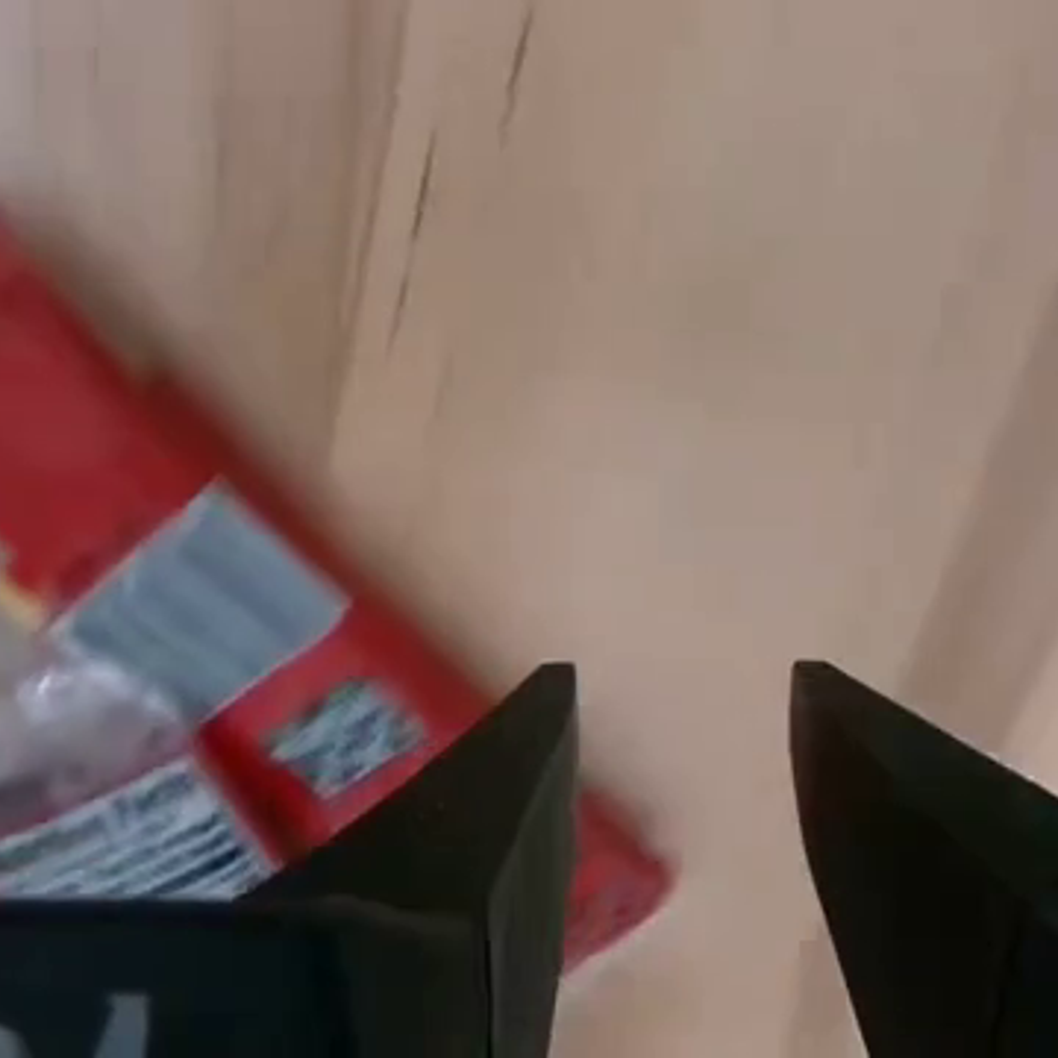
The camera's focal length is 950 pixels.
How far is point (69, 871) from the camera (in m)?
0.155
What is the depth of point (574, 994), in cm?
21.3
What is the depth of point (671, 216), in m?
0.146
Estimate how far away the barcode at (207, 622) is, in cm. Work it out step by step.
Physical size ~ 2.8 cm
Endpoints: (139, 549), (260, 678)
Size in the image = sqrt((260 - 139)**2 + (678 - 549)**2) = 177 px
Depth = focal length * physical size / size in the image = 950 * 2.8 / 177 = 15.0 cm
